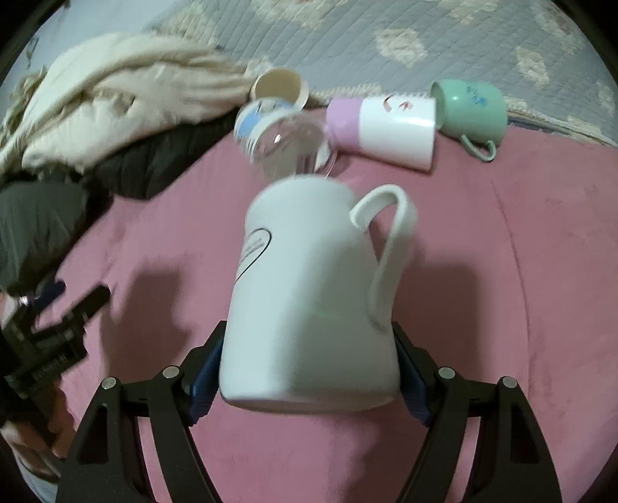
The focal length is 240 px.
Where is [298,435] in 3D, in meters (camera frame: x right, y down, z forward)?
(-0.007, 0.115, 0.126)

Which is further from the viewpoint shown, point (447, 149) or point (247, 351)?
point (447, 149)

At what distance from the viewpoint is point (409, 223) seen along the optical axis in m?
0.077

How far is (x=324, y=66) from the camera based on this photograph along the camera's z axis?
1.088ft

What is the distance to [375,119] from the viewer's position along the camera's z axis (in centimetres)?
18.4

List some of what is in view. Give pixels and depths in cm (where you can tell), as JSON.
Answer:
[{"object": "pink-and-white cup", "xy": [386, 124], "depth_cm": 18.0}, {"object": "white mug", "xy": [309, 294], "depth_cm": 7.9}, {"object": "cream mug", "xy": [278, 85], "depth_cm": 27.5}, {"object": "clear printed glass", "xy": [282, 143]}, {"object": "green mug", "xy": [471, 108], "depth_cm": 18.5}, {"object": "pink blanket", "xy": [522, 310]}]

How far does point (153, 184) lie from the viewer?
0.960 feet

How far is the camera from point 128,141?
0.236 meters

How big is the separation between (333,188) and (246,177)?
0.182 metres

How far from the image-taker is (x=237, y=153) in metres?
0.290

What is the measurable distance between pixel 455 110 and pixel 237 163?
281mm

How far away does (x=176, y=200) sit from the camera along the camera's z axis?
0.272 meters

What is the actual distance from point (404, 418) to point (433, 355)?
0.158ft

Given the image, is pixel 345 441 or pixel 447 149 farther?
pixel 447 149

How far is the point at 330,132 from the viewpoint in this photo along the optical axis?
20.1cm

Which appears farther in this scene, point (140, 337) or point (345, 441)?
point (140, 337)

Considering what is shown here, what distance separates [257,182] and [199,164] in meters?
0.132

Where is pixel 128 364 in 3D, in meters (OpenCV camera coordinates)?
(-0.181, 0.103, 0.169)
